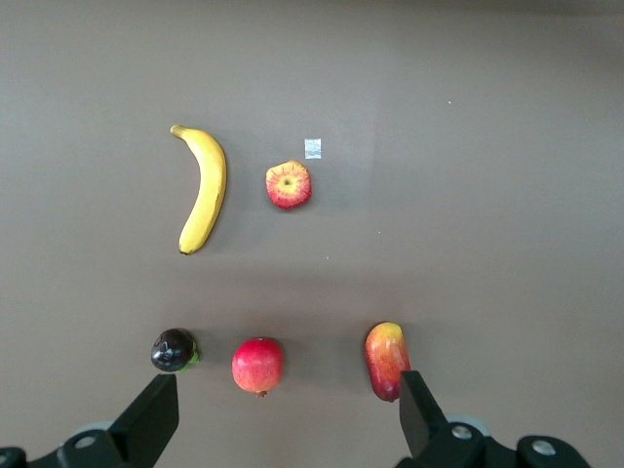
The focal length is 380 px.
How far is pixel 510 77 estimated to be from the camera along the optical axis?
0.557 metres

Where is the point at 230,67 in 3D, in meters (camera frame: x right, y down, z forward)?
(-0.125, -0.252, 0.556)

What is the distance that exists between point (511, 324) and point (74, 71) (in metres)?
0.776

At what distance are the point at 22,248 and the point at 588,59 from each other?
2.978 feet

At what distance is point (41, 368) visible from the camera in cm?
61.2

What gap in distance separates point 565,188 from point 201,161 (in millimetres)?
551

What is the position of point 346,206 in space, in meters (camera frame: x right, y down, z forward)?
(0.048, -0.049, 0.580)

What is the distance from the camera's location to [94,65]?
556mm

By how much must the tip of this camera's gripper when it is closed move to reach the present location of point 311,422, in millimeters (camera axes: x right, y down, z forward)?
(4, 243, 458)

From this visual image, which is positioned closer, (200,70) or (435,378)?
(200,70)

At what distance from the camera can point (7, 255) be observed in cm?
58.9

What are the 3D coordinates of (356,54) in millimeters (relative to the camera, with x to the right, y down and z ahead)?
(61, -271, 554)

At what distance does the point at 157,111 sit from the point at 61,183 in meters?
0.187

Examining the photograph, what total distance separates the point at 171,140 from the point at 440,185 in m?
0.414

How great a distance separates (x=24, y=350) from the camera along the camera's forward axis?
60.8 centimetres

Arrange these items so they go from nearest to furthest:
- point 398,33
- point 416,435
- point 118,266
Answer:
point 416,435 < point 398,33 < point 118,266

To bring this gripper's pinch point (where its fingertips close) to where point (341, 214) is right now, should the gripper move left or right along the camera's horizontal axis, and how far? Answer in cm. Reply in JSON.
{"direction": "right", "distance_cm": 5.1}

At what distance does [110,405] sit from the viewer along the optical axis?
2.032ft

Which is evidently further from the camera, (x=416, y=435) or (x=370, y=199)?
(x=370, y=199)

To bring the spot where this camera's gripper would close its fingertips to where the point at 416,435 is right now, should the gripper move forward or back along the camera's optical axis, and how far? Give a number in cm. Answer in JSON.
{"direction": "back", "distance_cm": 2.6}

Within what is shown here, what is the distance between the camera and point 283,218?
0.583m

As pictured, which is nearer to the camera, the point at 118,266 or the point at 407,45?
the point at 407,45

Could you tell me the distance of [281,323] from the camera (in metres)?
0.602

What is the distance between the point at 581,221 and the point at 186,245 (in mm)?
605

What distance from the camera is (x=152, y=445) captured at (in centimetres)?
12.6

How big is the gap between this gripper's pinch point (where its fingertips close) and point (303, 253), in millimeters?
427

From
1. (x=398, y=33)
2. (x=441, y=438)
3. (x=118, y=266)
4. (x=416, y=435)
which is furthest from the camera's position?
(x=118, y=266)
